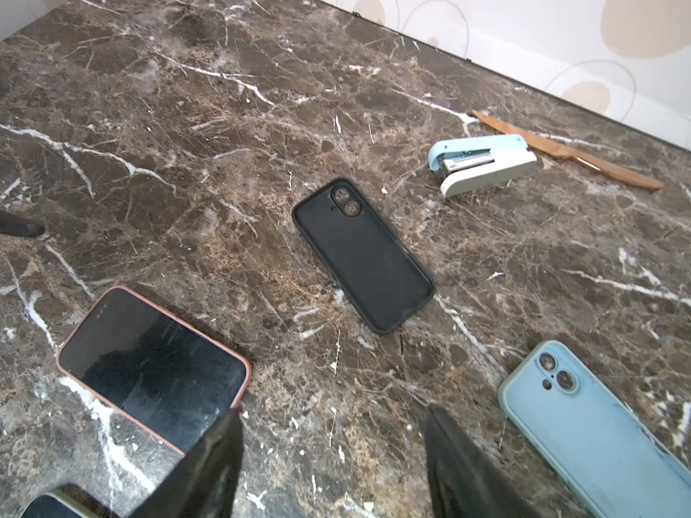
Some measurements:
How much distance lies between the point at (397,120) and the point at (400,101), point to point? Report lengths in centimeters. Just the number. 3.1
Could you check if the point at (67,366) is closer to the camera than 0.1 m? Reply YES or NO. NO
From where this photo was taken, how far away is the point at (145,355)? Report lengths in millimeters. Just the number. 232
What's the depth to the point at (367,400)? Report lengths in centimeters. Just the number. 23.7
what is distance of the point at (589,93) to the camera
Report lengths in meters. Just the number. 0.399
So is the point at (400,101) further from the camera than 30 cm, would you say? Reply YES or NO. YES
